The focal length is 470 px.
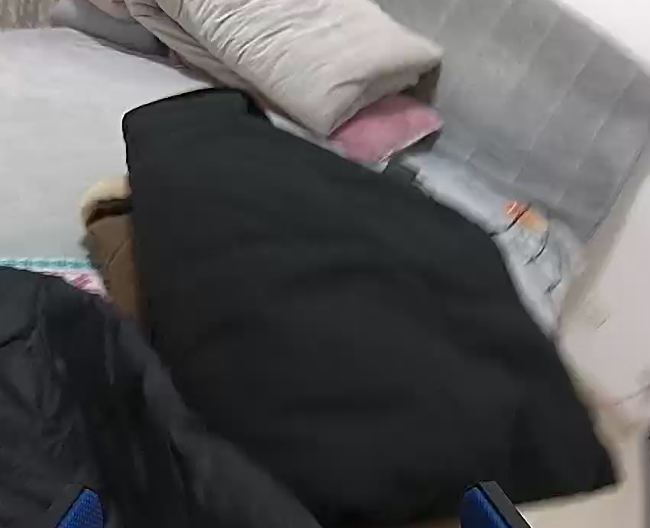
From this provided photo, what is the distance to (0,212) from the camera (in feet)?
1.359

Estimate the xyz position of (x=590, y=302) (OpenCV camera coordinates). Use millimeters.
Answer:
(881, 88, 1394)

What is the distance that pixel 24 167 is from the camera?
1.601ft

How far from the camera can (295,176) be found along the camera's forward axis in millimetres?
334

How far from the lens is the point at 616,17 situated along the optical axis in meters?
1.082

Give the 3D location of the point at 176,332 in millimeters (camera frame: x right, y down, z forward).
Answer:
(-86, 38, 264)

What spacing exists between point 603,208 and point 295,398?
138.7cm

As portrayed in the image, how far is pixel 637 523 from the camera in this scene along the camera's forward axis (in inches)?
40.43

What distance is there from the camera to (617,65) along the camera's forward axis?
1124 mm

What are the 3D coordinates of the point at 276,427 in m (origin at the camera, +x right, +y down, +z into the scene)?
(-0.024, 0.079, 0.220)

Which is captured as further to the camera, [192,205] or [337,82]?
[337,82]

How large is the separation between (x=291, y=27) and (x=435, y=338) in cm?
98.2

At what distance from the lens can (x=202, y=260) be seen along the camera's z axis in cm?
28.1

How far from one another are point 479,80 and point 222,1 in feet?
2.400

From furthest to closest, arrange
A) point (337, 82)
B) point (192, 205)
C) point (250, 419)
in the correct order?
point (337, 82), point (192, 205), point (250, 419)

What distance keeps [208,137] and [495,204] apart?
3.580 ft

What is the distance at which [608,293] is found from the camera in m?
1.355

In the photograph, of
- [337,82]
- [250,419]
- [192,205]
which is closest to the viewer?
[250,419]

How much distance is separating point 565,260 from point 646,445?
2.469 ft

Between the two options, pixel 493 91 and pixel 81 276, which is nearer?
pixel 81 276

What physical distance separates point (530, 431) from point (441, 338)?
0.241 ft

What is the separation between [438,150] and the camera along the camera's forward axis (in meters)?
1.358

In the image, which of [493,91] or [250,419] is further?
[493,91]
